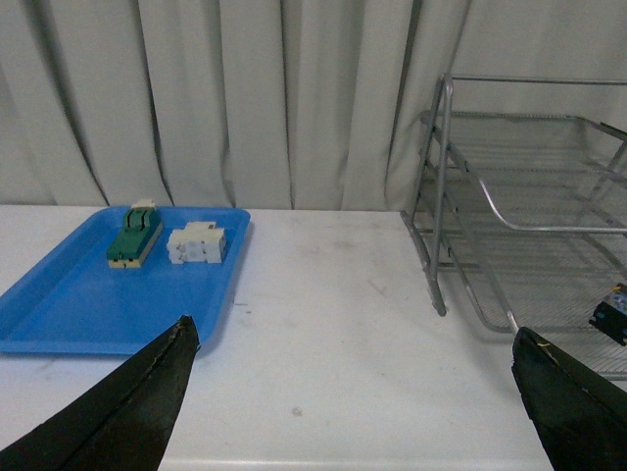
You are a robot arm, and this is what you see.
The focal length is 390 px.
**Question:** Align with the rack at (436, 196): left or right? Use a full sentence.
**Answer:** Relative to the gripper, the rack is on the right.

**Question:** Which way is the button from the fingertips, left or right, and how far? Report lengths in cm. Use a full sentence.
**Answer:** Lining my fingers up with the button takes a sideways move of 26.3 cm to the right.

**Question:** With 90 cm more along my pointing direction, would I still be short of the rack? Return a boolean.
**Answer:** false

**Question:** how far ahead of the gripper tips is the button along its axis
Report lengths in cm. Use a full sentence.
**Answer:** Looking down the gripper's axis, the fingertips are behind the button by 19.2 cm.

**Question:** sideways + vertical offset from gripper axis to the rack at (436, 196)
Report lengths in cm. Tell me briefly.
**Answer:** Shift 15.3 cm to the right and 13.5 cm down.

